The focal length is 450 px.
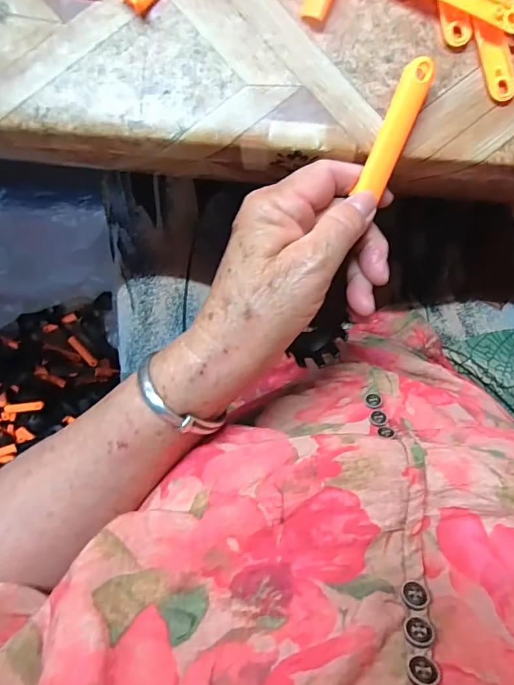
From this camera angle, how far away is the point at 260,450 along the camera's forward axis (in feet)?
0.795

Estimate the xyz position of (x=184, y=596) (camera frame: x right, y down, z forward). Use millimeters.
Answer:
(-28, 104, 202)

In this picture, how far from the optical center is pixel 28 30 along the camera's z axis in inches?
9.51

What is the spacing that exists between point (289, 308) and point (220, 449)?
3.58 inches

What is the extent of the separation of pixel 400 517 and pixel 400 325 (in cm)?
23.7

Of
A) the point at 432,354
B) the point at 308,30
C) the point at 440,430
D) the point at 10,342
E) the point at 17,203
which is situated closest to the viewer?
the point at 308,30

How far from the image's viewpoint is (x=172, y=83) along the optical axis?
23.9 cm

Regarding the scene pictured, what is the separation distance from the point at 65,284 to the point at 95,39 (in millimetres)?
559

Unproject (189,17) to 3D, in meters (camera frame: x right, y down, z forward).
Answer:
(-0.036, -0.176, 0.234)

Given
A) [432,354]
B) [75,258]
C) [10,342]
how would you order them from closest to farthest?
[432,354]
[75,258]
[10,342]

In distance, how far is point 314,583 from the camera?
0.652 feet

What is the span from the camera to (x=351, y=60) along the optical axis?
23.1cm

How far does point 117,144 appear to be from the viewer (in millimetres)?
253

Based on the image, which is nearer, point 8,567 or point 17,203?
point 8,567

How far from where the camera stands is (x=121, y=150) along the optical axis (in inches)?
10.11

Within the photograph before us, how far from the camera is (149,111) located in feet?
0.798

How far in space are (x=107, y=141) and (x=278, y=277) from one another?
0.426 feet

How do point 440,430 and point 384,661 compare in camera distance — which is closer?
point 384,661

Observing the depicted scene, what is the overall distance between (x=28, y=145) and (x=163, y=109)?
3.17 inches

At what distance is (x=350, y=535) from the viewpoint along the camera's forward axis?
0.686 ft

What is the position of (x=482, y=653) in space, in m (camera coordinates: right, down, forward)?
(0.086, 0.117, 0.173)

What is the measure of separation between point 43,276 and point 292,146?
62.2cm

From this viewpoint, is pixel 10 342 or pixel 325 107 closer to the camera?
pixel 325 107
